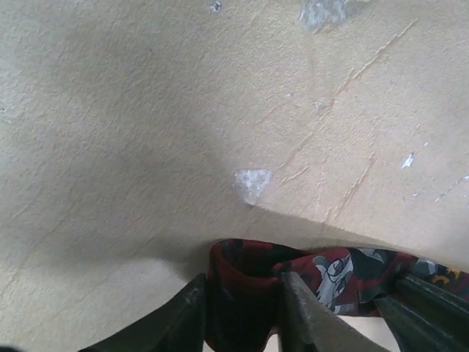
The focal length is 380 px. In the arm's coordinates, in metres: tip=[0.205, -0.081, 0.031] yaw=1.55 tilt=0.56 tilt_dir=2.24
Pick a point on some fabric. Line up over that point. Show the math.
Fabric: pixel (342, 274)
Going straight down, the gripper lands at: (248, 280)
Error right in the picture ≈ 0.058 m
Error up in the picture ≈ -0.024 m
Picture right, in the arm's axes = (cos(yaw), sin(yaw)) = (cos(1.55), sin(1.55)) = (0.021, 1.000)
Picture up, in the arm's axes = (-sin(yaw), cos(yaw)) = (-1.000, 0.021)
Move = error right · picture right + error up · picture up = 0.058 · (0.021, 1.000) + (-0.024) · (-1.000, 0.021) = (0.025, 0.057) m
Goal = tip + move = (0.205, -0.081) + (0.025, 0.057) = (0.230, -0.024) m
Distance to move = √(0.025² + 0.057²) = 0.062 m
Lined up before the move (within 0.02 m)? 0.062 ≥ 0.02, so no
